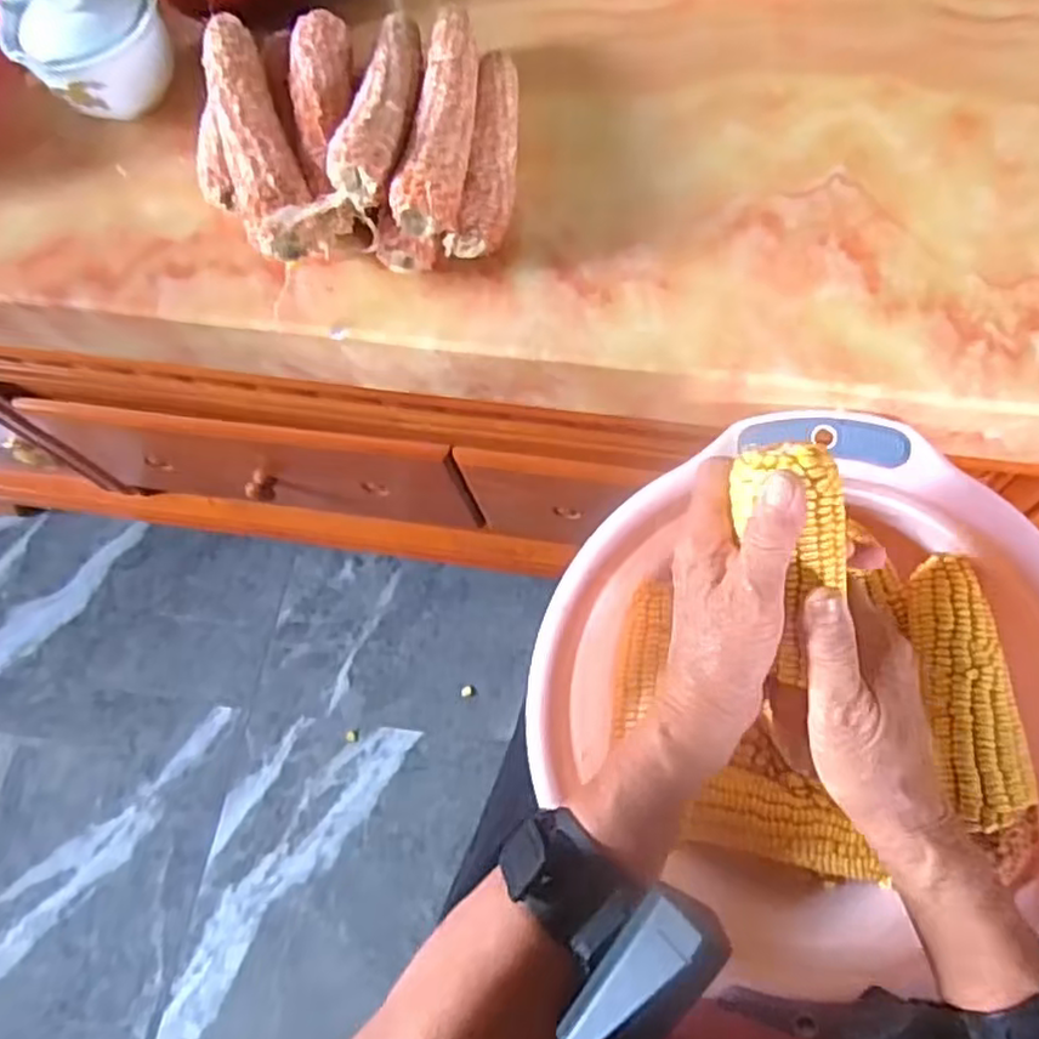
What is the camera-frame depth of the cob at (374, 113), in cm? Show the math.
Edge pixels: (411, 18), (346, 199)
True size across the view ≈ 10.3 cm
Size in pixels = √((411 − 346)² + (199 − 18)²) = 192 px
Focal length ≈ 800 px
Depth = focal length × true size ÷ size in pixels = 800 × 10.3 ÷ 192 = 42.9 cm
